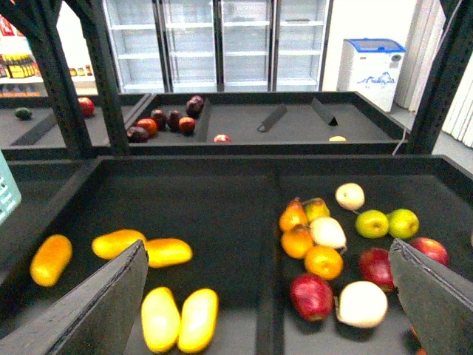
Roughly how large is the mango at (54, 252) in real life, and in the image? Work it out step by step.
True span ~ 12.1 cm
Edge pixels: (37, 282), (65, 236)
Apparent span = sqrt((65 - 37)**2 + (282 - 236)**2) = 54 px
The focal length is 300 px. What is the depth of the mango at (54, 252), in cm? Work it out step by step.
Distance = focal length * true span / apparent span = 300 * 12.1 / 54 = 67.2 cm
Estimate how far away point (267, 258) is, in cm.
65.1
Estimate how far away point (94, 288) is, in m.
0.075
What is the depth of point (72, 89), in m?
0.933
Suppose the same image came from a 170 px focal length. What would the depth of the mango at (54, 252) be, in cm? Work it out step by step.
Distance = focal length * true span / apparent span = 170 * 12.1 / 54 = 38.1 cm
